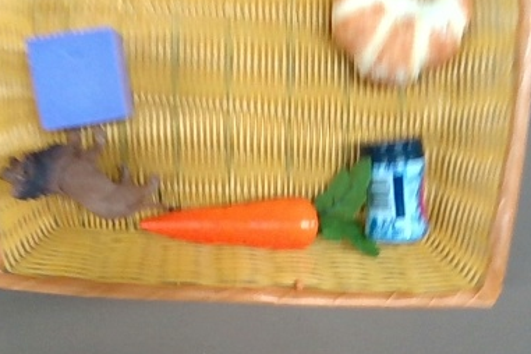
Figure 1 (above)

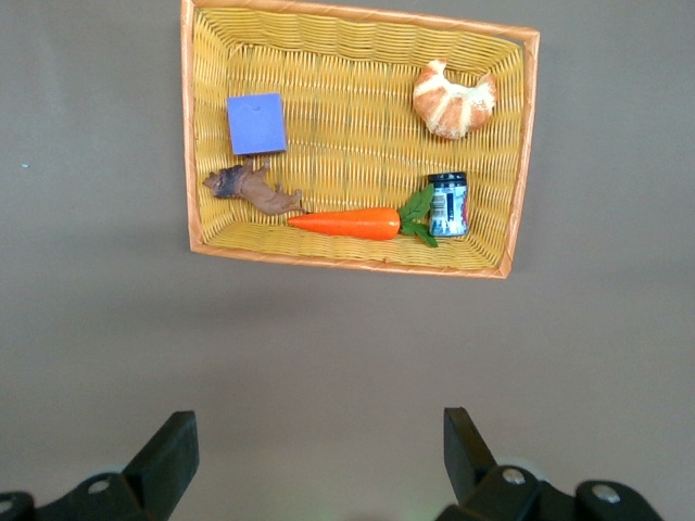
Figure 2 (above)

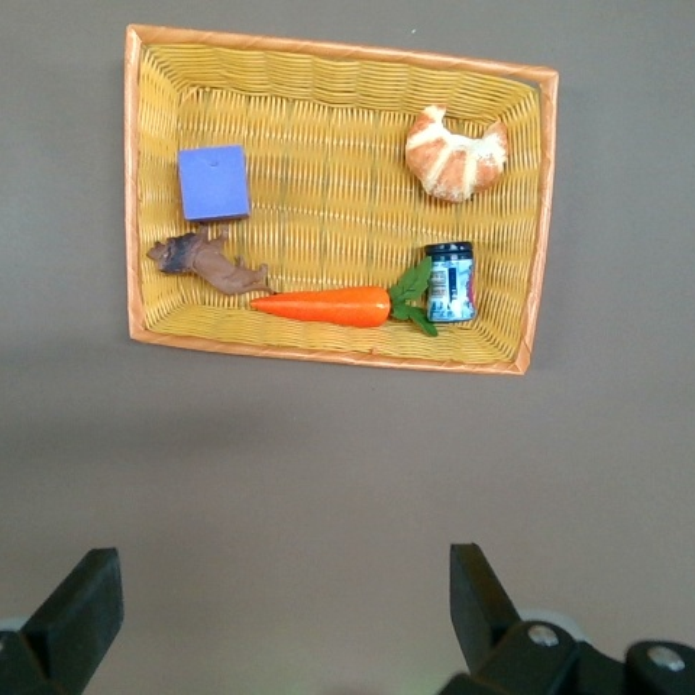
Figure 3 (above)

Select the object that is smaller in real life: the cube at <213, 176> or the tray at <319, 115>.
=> the cube
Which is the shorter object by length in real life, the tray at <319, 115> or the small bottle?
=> the small bottle
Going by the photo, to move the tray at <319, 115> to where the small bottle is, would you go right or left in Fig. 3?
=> right
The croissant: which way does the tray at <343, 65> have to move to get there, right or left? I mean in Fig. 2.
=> right
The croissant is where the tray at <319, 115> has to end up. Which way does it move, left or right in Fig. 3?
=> right
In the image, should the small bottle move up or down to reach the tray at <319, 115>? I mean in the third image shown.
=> up
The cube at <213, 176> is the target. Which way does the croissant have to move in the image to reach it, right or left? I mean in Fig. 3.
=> left
